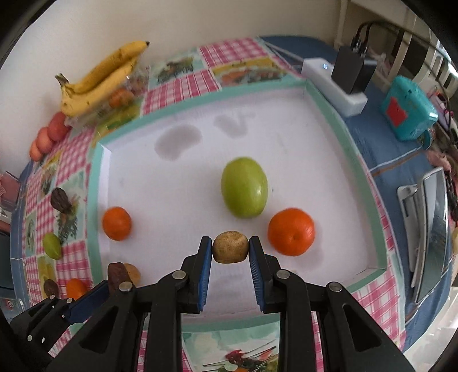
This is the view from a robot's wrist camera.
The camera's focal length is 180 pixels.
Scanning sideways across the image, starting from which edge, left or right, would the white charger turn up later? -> Left
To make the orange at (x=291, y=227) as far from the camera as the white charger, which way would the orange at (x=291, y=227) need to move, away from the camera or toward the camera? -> Away from the camera
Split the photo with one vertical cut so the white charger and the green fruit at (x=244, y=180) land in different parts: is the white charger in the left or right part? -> Right
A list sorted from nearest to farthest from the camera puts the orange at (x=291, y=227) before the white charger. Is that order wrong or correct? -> Correct
